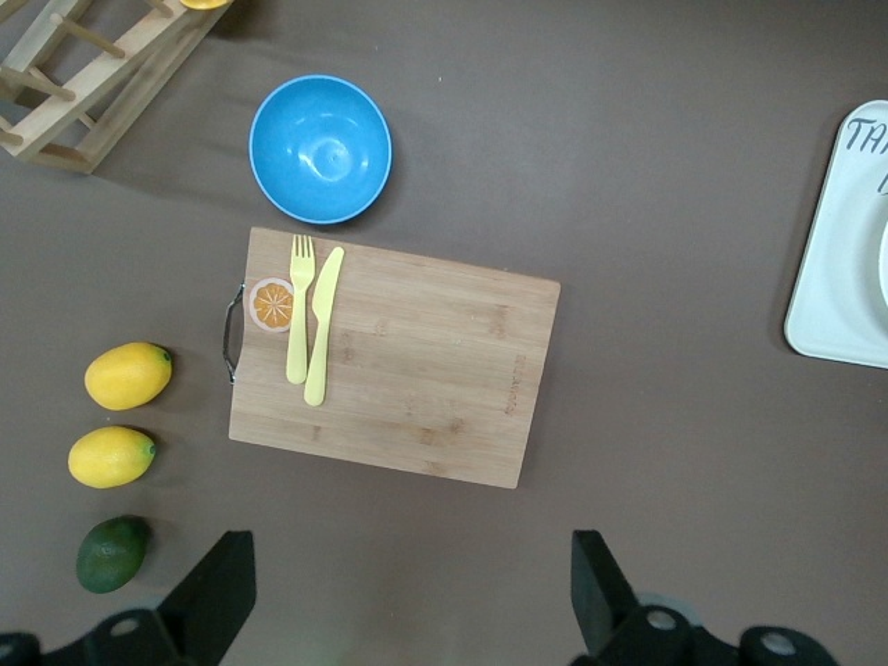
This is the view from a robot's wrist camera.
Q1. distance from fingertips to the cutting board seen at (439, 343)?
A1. 419 mm.

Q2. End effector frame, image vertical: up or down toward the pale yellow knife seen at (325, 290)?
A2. Up.

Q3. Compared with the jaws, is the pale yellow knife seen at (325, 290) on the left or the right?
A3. Left.

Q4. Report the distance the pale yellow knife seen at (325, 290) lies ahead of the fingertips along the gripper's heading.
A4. 410 mm.

